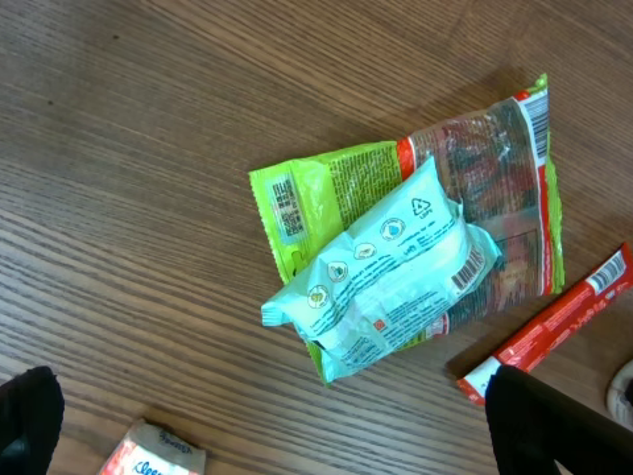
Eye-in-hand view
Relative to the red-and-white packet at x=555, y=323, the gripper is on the left.
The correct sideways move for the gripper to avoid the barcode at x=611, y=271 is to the left.
